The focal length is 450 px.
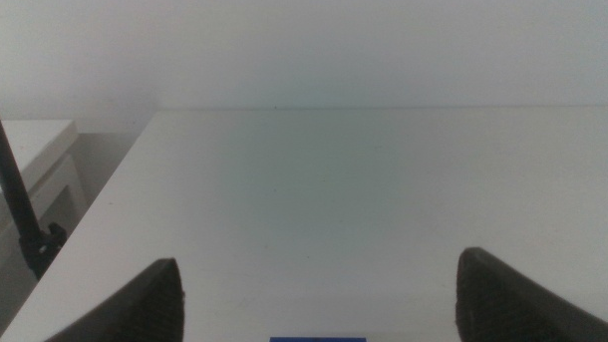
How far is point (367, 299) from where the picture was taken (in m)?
0.33

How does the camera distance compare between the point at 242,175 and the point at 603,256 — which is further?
the point at 242,175

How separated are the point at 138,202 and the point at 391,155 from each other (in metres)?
0.28

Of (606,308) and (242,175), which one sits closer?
(606,308)

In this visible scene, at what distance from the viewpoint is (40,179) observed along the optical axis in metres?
0.55

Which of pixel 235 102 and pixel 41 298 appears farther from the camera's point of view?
pixel 235 102

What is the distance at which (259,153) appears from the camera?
53.3cm

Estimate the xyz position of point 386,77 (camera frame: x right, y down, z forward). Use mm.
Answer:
(112, -128, 614)

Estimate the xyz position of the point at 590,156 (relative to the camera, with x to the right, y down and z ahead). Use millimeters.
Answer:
(322, -17, 506)

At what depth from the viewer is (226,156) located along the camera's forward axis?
52.7cm

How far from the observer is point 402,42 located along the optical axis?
1.936 feet

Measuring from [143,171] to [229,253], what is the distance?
18.1 centimetres

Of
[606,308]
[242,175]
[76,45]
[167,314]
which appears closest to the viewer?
[167,314]

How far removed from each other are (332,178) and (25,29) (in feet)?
1.47

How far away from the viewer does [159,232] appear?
40.5cm

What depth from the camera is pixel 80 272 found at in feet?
1.19

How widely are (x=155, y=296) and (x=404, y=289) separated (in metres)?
0.27

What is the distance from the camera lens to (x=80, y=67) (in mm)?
614

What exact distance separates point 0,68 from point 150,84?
200 millimetres

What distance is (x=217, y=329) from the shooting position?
0.31 metres

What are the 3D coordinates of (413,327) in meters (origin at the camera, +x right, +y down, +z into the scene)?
(0.074, 0.106, 0.307)

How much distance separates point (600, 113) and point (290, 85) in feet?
1.38

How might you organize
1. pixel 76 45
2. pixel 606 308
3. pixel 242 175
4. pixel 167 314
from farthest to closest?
1. pixel 76 45
2. pixel 242 175
3. pixel 606 308
4. pixel 167 314
